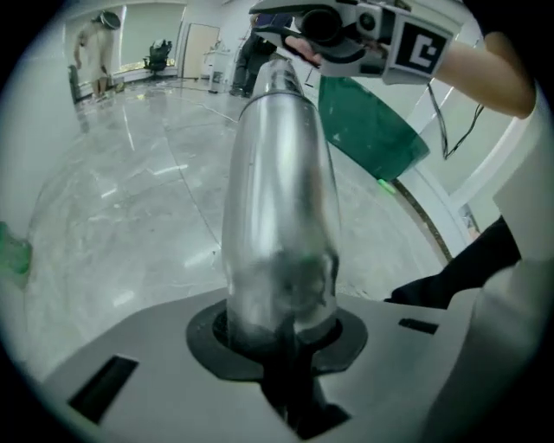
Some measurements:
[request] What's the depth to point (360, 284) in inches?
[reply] 13.2 inches.
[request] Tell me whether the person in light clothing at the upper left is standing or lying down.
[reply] The person is standing.
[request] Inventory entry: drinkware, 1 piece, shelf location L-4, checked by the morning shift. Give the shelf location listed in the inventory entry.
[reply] L-4
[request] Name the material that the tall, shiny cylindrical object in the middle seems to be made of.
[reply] Metal
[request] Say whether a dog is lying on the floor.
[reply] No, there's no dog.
